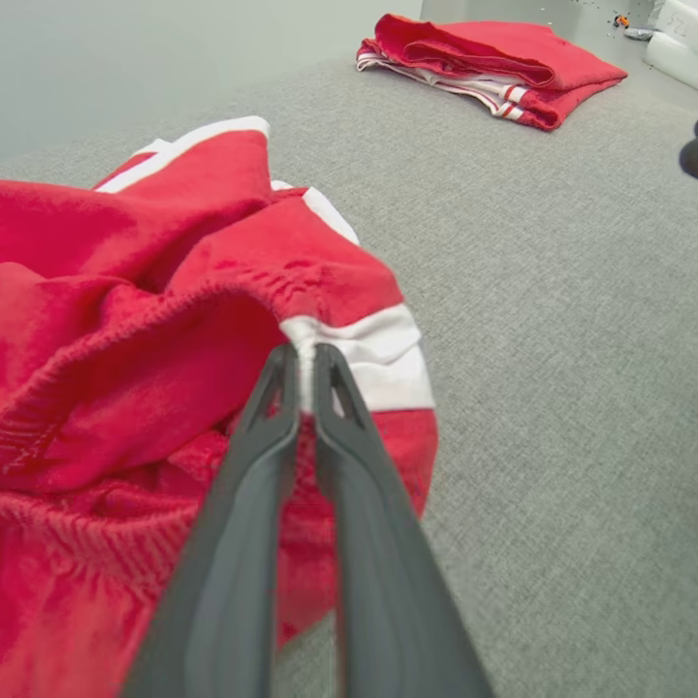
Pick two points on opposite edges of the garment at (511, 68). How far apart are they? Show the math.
Actual span ≈ 19.8 cm
Endpoints: (375, 30), (597, 92)
Span in pixels = √((597 - 375)² + (92 - 30)²) = 230 px
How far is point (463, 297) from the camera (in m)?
0.217
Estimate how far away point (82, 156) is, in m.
0.309
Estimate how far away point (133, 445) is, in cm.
12.3
